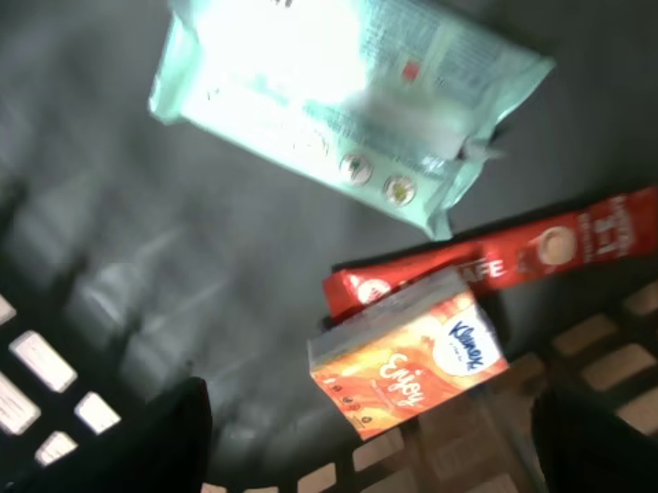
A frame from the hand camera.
Question: Say whether the surface at <193, 310> is located less than 50 centimetres from the camera that shot this.
(A) Yes
(B) No
Answer: (A) Yes

Question: I'm wondering how far the surface at <342, 304> is from the surface at <255, 286>.
(A) 5.9 centimetres
(B) 4.1 centimetres
Answer: (B) 4.1 centimetres

Question: Work out whether the surface at <255, 286> or the surface at <605, 455> is the more distant one.
(A) the surface at <255, 286>
(B) the surface at <605, 455>
Answer: (A) the surface at <255, 286>

Question: So how far is the surface at <104, 165> from the surface at <133, 375>?
(A) 6.6 centimetres
(B) 10.0 centimetres
(C) 15.0 centimetres
Answer: (B) 10.0 centimetres

